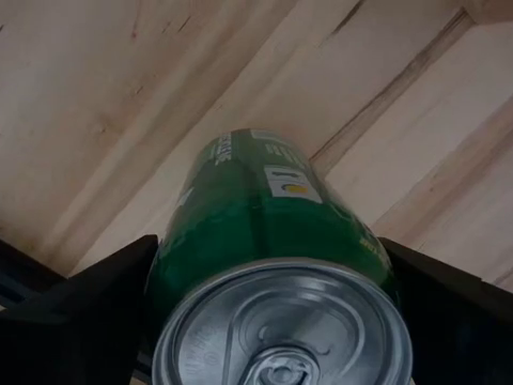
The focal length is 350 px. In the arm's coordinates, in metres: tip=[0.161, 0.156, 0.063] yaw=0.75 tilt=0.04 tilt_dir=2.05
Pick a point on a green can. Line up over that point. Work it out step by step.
Green can: at (266, 233)
Going straight down, the gripper lands at: (273, 256)
Gap right in the image ≈ -0.005 m
Gap up in the image ≈ 0.020 m
Image right, in the arm's axes = (cos(yaw), sin(yaw)) = (cos(0.75), sin(0.75)) = (0.732, 0.682)
Image up, in the arm's axes = (-sin(yaw), cos(yaw)) = (-0.682, 0.732)
Move = gap right × image right + gap up × image up = -0.005 × (0.732, 0.682) + 0.020 × (-0.682, 0.732) = (-0.017, 0.011) m
New position = tip + move = (0.161, 0.156) + (-0.017, 0.011) = (0.144, 0.167) m
Distance to move = √((-0.017)² + 0.011²) = 0.02025 m
Already lined up (within 0.02 m)? 0.02025 ≥ 0.02, so no
